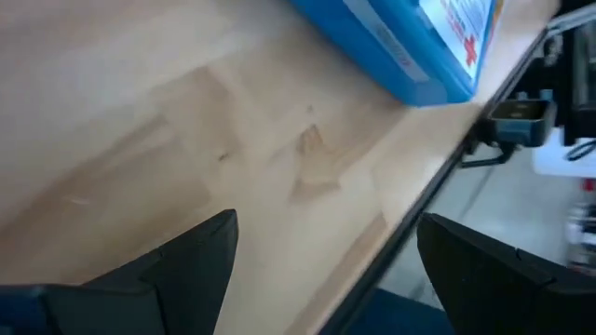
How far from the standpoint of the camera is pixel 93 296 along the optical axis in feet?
0.136

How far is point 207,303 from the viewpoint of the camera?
79 mm

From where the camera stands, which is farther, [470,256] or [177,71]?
[177,71]

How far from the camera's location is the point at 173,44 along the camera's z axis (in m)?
0.116

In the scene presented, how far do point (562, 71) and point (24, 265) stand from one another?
79.4 centimetres

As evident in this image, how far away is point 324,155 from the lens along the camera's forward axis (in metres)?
0.179

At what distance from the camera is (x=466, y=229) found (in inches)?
3.47

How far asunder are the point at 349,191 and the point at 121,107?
0.453 feet

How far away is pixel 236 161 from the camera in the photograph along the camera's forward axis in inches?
5.56

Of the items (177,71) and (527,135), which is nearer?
(177,71)

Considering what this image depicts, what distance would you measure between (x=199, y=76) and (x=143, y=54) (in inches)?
0.86

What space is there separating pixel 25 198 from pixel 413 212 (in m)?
0.246

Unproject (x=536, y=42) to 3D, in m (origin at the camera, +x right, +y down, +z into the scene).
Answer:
(0.336, -0.183, 0.423)

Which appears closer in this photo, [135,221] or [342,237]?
[135,221]

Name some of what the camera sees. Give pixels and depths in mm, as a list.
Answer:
- pouch (410,46): 155 mm

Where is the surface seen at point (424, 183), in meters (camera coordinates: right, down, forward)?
(0.107, 0.011, 0.260)

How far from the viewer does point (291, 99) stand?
157 millimetres

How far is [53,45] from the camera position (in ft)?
0.307
